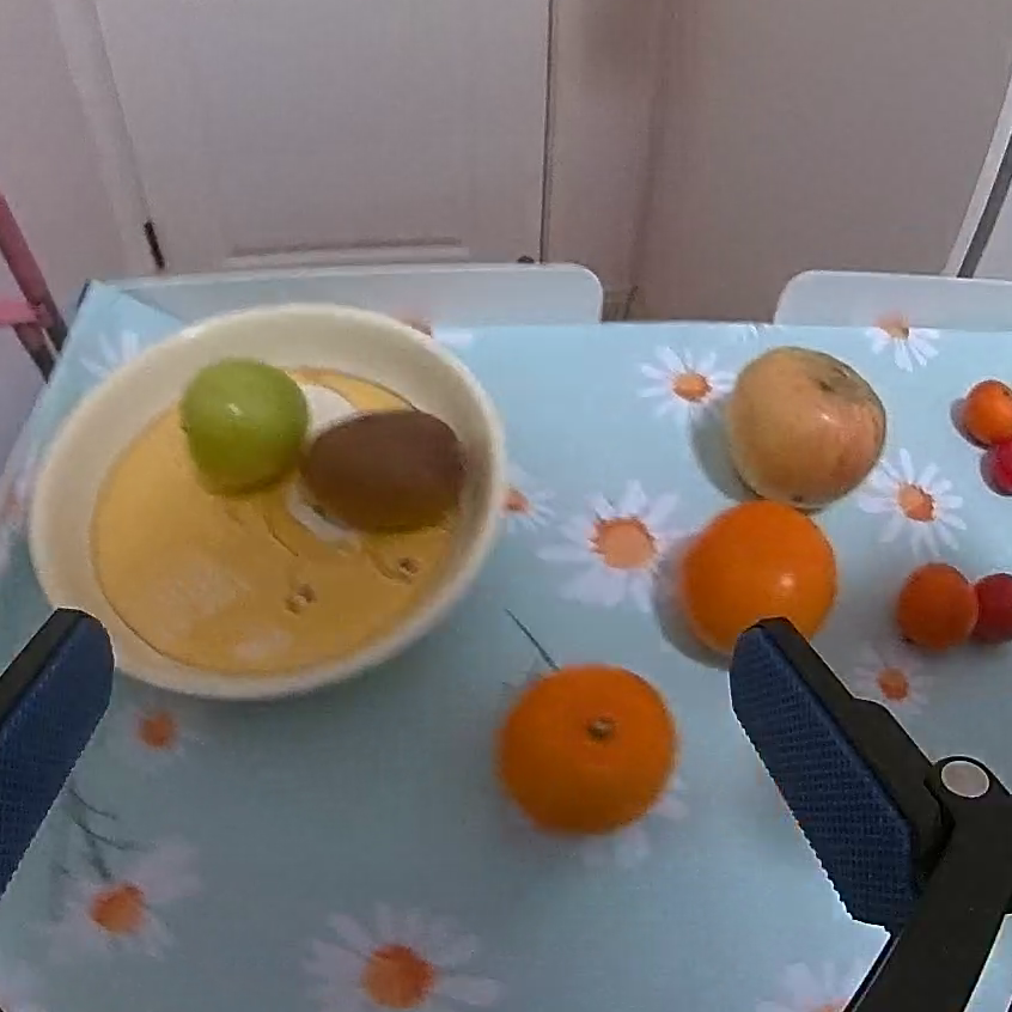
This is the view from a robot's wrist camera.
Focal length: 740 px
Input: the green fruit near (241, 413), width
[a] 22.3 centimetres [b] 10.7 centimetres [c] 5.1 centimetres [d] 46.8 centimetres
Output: [c]
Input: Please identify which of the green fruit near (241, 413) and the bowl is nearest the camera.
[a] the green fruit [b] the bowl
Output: [a]
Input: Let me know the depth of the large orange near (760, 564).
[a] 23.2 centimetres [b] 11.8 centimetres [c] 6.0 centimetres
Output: [a]
